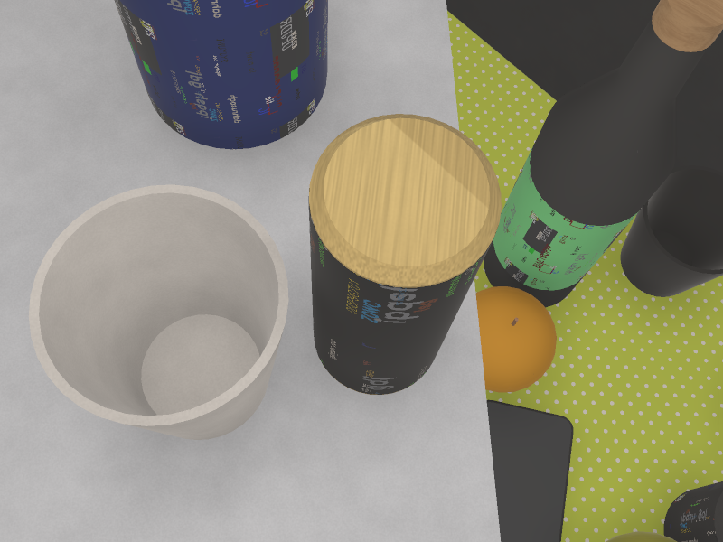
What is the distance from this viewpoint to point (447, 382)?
0.330 m

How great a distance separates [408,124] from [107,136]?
0.651 feet

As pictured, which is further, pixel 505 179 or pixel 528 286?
pixel 505 179

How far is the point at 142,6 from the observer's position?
0.920ft

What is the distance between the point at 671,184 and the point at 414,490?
369mm

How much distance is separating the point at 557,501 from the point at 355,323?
36.1 centimetres

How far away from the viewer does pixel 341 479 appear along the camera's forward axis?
31.3 cm

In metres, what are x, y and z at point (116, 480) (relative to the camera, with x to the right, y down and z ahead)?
(-0.097, 0.082, 0.309)

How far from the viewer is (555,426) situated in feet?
1.851

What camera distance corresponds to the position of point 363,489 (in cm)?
31.2

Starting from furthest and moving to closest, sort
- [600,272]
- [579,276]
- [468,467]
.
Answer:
[600,272]
[579,276]
[468,467]

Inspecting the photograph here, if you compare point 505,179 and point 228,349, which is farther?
point 505,179

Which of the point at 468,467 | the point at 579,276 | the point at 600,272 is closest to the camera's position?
the point at 468,467

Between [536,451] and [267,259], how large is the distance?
36.5 centimetres

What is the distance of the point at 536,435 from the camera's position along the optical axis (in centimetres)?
56.1

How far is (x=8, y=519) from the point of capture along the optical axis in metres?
0.302

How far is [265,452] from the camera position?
1.035 ft

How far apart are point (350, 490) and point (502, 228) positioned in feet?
0.941

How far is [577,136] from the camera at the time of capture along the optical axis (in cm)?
42.4

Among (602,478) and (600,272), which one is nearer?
(602,478)

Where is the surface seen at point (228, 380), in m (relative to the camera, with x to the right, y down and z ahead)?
(-0.055, 0.045, 0.322)

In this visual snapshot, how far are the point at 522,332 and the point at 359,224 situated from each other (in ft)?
1.119

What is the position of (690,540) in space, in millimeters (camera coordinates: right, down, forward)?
(211, 173, 503)
